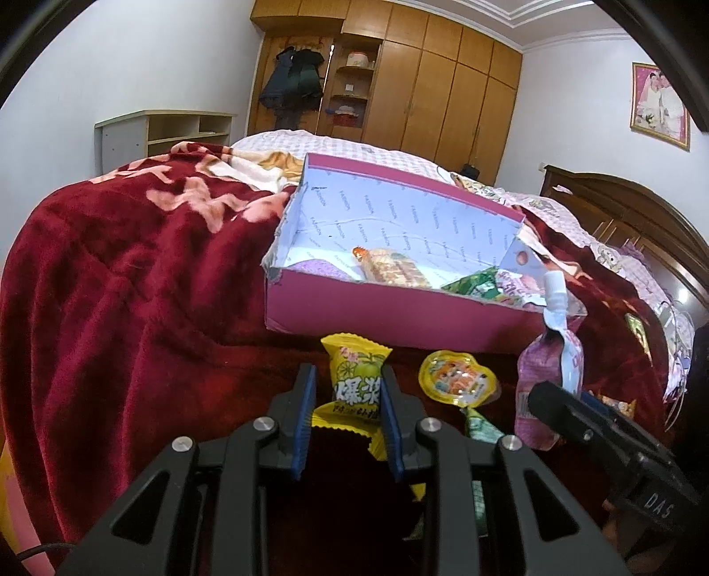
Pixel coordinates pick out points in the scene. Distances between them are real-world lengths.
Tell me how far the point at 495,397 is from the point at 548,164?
268.1 cm

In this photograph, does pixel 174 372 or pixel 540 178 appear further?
pixel 540 178

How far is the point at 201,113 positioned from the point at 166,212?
5.178 ft

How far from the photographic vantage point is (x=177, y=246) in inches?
7.56

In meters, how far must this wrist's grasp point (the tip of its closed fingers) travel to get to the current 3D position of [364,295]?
0.04

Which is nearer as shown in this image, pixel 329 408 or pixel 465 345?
pixel 329 408

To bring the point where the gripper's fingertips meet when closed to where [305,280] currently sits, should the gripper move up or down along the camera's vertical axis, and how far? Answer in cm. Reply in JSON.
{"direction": "up", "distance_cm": 4.7}

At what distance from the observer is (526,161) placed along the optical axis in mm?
1990

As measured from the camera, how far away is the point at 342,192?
0.27m

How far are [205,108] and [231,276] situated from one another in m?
2.53

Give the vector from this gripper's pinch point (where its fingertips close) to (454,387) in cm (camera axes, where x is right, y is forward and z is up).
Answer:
(6.2, 0.4, -1.2)

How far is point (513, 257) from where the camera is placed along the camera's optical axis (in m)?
0.30

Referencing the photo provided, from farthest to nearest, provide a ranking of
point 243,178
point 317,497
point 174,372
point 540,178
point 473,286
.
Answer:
1. point 540,178
2. point 243,178
3. point 473,286
4. point 174,372
5. point 317,497

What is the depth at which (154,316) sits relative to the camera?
13.3cm

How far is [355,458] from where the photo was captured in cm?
10.5

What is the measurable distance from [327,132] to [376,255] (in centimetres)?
316.9

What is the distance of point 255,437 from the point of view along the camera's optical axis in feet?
0.23

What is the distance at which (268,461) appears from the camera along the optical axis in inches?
2.60

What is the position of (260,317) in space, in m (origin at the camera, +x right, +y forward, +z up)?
(-0.054, 0.174, -0.010)

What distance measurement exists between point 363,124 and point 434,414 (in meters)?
3.03

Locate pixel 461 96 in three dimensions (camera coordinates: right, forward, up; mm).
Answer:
(1262, 2071, 2198)

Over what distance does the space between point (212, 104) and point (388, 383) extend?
2.79m

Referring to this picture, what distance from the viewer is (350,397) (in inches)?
4.15

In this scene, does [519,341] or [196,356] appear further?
[519,341]

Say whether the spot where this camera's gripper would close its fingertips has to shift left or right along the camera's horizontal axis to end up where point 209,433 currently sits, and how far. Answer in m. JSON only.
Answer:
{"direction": "left", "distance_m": 0.060}

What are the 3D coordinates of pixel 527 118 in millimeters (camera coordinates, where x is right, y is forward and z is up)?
(1943, 1847, 1935)

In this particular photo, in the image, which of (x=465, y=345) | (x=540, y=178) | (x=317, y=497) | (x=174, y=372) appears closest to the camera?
(x=317, y=497)
